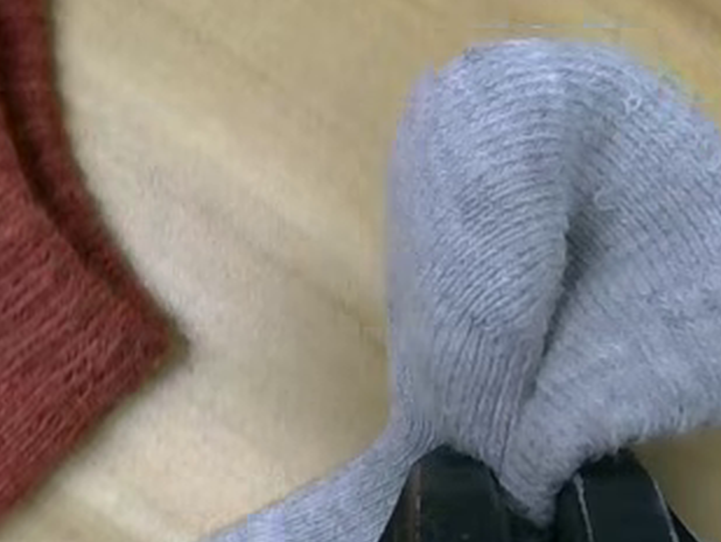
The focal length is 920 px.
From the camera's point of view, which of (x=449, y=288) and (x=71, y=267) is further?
(x=71, y=267)

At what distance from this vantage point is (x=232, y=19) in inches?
5.18

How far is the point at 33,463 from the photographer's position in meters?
0.12

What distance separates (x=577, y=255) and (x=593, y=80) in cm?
1.7

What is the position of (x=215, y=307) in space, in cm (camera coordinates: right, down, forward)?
(-1.9, 0.5, 12.3)

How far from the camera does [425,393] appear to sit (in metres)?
0.09

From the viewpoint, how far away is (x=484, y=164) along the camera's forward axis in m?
0.09

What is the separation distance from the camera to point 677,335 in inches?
3.29

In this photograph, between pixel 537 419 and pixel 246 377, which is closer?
pixel 537 419

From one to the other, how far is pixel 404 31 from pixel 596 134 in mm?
47

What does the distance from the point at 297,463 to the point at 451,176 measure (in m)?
0.05

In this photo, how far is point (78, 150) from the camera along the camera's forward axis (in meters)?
0.13

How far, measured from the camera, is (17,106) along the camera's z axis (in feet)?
0.41

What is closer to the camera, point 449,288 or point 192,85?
point 449,288

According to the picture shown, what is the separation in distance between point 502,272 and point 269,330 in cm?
4.7

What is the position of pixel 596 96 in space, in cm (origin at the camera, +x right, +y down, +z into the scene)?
(2.3, -1.7, 8.9)

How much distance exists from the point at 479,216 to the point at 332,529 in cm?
4.0

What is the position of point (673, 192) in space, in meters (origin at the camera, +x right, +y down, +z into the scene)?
(0.030, -0.007, 0.088)

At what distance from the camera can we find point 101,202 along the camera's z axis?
125 mm

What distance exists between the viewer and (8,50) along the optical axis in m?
0.13
